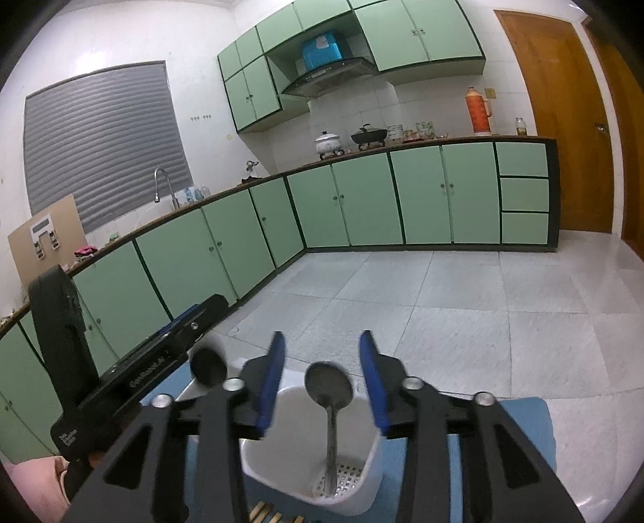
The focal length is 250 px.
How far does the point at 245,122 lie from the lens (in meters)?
2.046

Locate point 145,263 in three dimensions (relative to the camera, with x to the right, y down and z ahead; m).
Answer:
(-0.989, -0.058, 1.134)

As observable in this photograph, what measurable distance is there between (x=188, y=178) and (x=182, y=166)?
129 mm

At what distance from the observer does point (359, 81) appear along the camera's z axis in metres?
1.731

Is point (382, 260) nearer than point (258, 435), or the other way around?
point (258, 435)

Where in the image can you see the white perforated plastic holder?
(282,446)

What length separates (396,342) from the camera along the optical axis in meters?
1.011

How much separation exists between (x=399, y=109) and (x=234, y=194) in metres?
1.554

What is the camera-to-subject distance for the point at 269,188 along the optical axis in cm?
191.3

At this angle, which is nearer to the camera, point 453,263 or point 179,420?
point 179,420

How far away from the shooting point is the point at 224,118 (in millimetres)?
2015

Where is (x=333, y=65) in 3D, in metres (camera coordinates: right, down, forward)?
(0.087, -1.587, 1.379)

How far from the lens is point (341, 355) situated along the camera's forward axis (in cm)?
103.3

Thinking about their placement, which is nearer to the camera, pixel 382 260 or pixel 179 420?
pixel 179 420

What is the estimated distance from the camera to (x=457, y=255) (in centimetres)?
152.8

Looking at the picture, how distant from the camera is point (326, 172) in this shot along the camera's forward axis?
1.828 meters

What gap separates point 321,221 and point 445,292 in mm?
1229

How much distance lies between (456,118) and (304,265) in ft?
6.018
